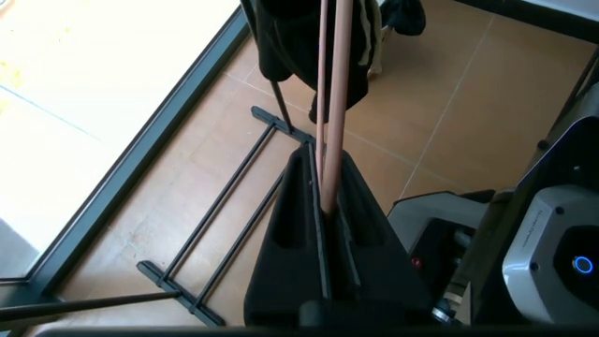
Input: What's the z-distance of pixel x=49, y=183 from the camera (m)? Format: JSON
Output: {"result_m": 1.3}
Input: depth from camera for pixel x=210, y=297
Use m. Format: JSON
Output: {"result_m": 1.1}
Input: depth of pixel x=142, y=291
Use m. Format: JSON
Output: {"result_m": 1.2}
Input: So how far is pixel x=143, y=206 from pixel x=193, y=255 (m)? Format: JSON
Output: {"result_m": 0.3}
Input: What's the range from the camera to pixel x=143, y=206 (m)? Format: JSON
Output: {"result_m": 1.3}
